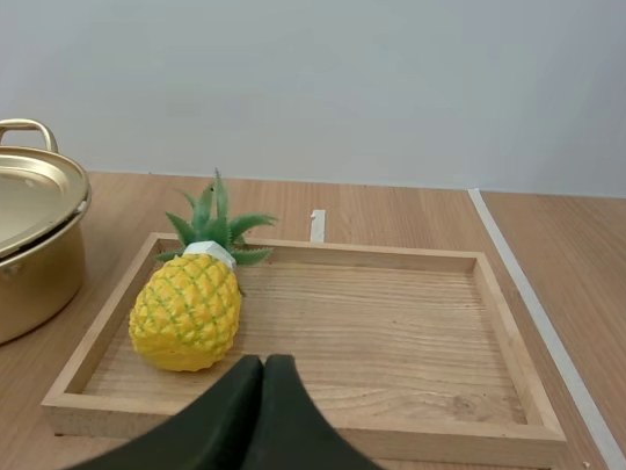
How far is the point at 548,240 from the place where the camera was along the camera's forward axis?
40.6cm

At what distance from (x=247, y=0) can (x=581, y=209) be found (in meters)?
0.38

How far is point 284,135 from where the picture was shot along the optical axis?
463 millimetres

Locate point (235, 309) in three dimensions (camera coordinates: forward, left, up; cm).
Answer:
(25.7, 4.4, -4.3)

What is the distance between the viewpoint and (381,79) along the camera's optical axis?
427mm

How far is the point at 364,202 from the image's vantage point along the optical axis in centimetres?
45.3

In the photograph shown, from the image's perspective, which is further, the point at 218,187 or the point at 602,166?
the point at 602,166

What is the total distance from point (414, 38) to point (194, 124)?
0.23m

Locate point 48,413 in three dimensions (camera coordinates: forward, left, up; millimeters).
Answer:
(223, 134, -91)

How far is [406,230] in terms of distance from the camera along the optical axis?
0.41 meters

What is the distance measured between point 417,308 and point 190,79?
0.30m

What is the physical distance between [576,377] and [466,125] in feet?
0.86

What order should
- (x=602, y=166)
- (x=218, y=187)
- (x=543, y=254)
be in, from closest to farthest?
(x=218, y=187), (x=543, y=254), (x=602, y=166)

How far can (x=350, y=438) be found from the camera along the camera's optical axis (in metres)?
0.22

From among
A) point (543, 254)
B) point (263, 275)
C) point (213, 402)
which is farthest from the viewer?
point (543, 254)

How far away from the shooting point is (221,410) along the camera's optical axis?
0.258 ft

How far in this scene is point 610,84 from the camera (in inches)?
16.49

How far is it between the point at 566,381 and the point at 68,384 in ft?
0.94

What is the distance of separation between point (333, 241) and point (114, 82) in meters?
0.27

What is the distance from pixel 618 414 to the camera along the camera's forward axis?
0.25 meters

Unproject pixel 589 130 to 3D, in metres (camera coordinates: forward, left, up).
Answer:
(0.444, -0.275, 0.104)

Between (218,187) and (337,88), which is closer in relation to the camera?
(218,187)
